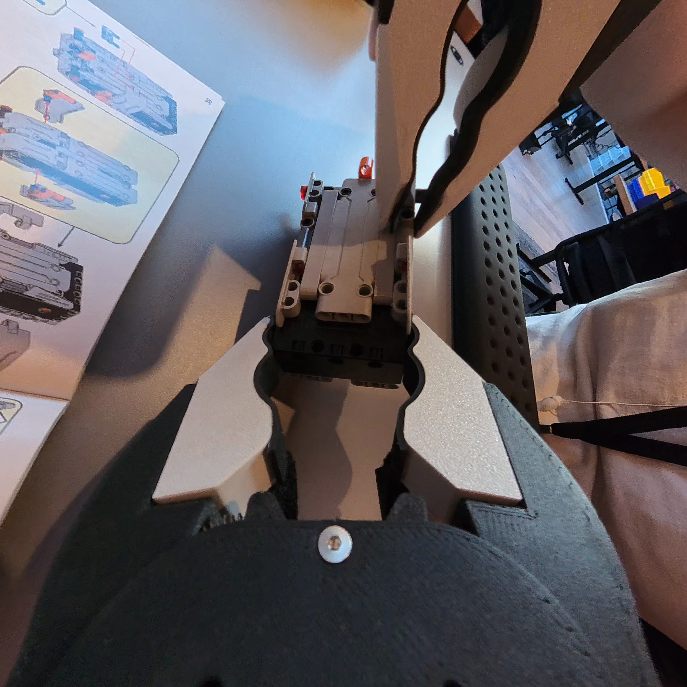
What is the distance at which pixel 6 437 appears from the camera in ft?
0.271

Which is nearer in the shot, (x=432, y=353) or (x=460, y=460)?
(x=460, y=460)

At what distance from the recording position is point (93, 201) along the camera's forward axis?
0.117 meters

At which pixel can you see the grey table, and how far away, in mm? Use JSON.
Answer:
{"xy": [260, 111], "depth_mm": 189}

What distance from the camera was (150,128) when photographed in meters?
0.142

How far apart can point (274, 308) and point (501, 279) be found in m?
0.239

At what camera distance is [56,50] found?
4.99 inches

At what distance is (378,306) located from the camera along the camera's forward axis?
4.91 inches

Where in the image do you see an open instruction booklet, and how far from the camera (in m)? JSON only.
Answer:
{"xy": [74, 186], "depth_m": 0.115}

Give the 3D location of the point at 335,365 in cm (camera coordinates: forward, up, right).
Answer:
(12.2, -0.9, -0.4)

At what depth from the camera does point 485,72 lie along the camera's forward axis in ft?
0.374

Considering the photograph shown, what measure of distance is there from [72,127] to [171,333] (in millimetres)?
96

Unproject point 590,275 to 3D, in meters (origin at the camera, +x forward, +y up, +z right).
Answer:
(1.582, 0.372, 1.358)

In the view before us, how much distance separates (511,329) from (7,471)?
31.7cm

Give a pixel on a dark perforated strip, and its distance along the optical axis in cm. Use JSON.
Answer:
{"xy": [490, 297], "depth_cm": 26.6}

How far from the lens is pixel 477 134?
104mm

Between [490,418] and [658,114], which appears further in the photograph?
[658,114]

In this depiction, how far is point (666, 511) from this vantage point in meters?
0.225

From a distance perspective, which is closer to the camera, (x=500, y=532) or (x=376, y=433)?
(x=500, y=532)

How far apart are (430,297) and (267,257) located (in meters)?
0.144
